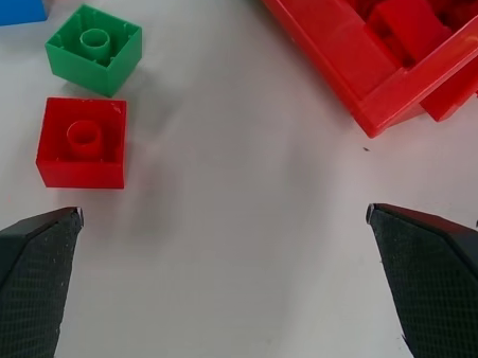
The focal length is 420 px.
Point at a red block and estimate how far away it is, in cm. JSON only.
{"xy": [81, 150], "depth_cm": 16.0}
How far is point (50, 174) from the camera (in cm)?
16.2
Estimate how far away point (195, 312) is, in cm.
15.9
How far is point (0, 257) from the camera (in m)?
0.069
